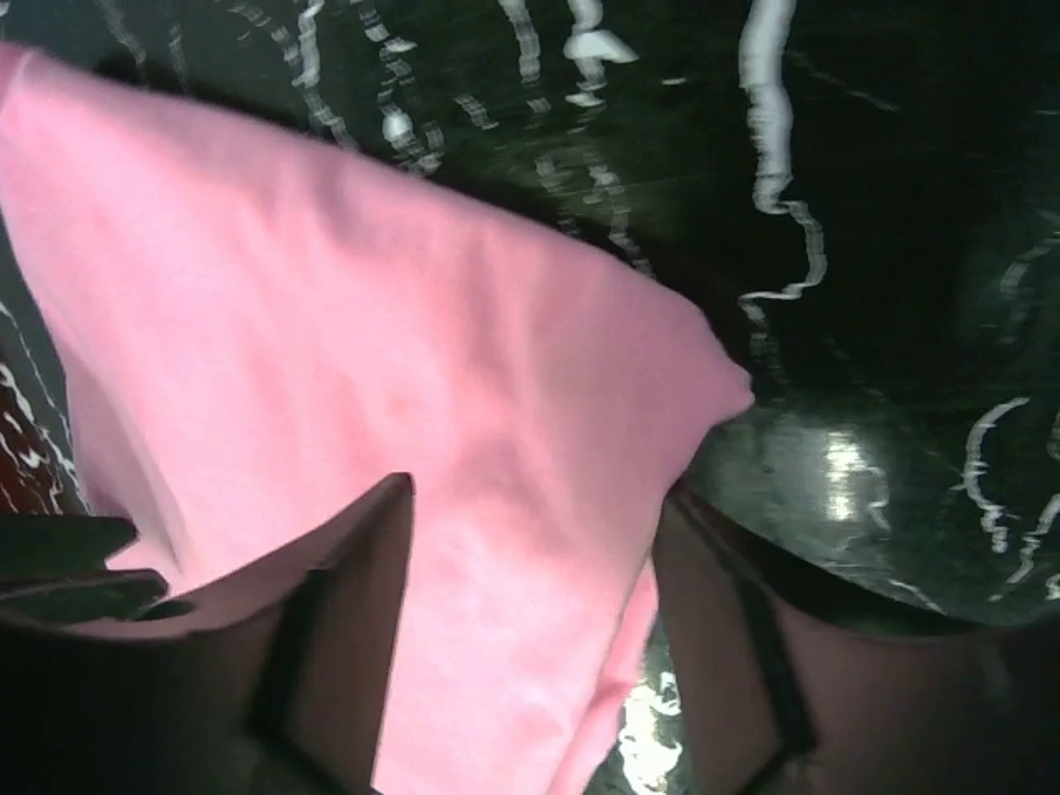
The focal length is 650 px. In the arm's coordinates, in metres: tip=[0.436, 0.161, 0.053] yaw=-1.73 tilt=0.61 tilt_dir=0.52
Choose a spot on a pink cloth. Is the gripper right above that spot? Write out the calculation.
Pink cloth: pixel (289, 322)
Spot straight below the gripper: (556, 457)
Gap right in the picture ≈ -0.085 m
Gap up in the picture ≈ 0.025 m
Picture right, in the arm's axes = (cos(yaw), sin(yaw)) = (cos(-1.73), sin(-1.73)) = (-0.159, -0.987)
Picture up, in the arm's axes = (-sin(yaw), cos(yaw)) = (0.987, -0.159)
Move = gap right · picture right + gap up · picture up = -0.085 · (-0.159, -0.987) + 0.025 · (0.987, -0.159) = (0.038, 0.080) m
Goal = tip + move = (0.436, 0.161) + (0.038, 0.080) = (0.474, 0.241) m
Length of the move = √(0.038² + 0.080²) = 0.089 m
Lined up (within 0.02 m)? 0.089 ≥ 0.02, so no
